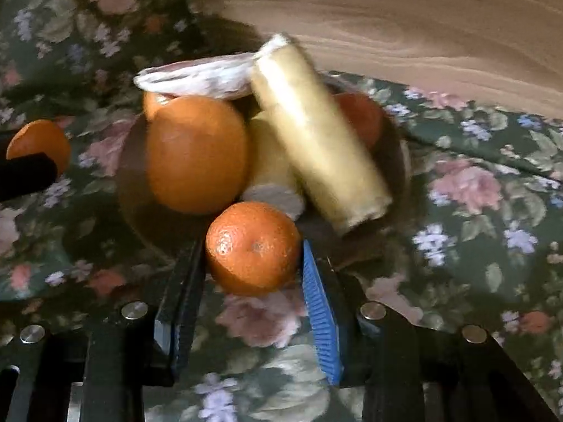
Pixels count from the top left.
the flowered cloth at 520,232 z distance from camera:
17.9 centimetres
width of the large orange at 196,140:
5.3 centimetres
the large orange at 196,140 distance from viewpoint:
16.3 centimetres
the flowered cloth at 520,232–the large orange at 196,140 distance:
21.9 centimetres
